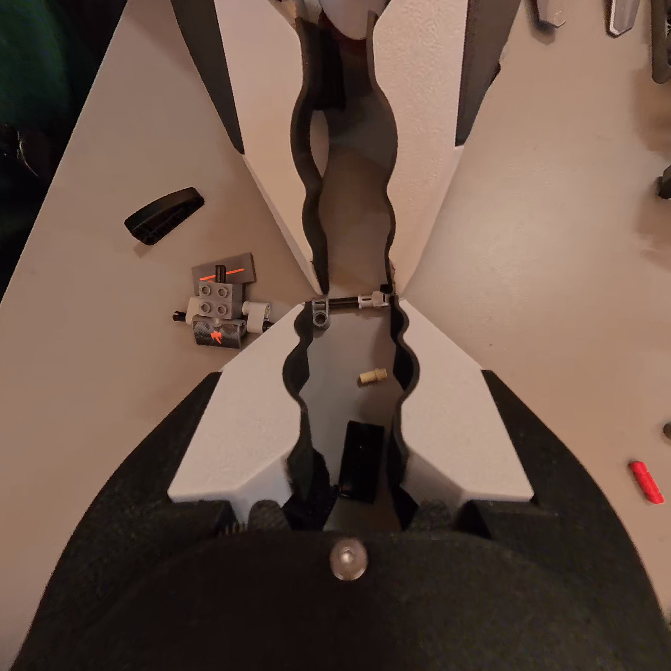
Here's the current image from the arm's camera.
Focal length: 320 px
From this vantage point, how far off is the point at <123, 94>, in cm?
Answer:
20.7 centimeters
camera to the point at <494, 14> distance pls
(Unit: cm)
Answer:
8.0 centimeters
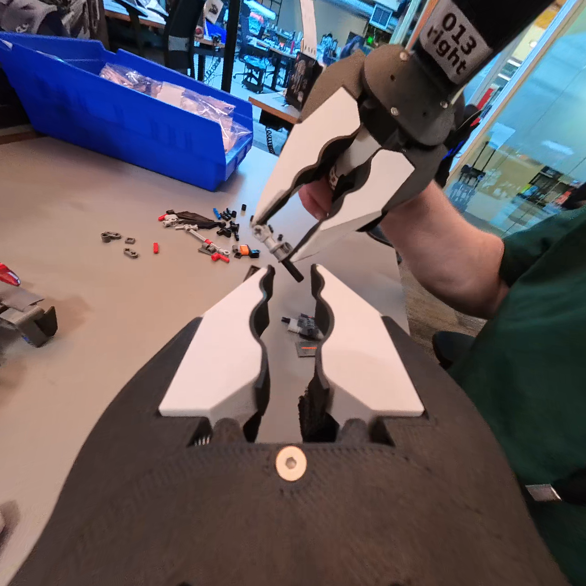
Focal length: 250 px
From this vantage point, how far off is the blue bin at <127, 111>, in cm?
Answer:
32.7 centimeters
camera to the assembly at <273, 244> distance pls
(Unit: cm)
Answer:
13.7 centimeters
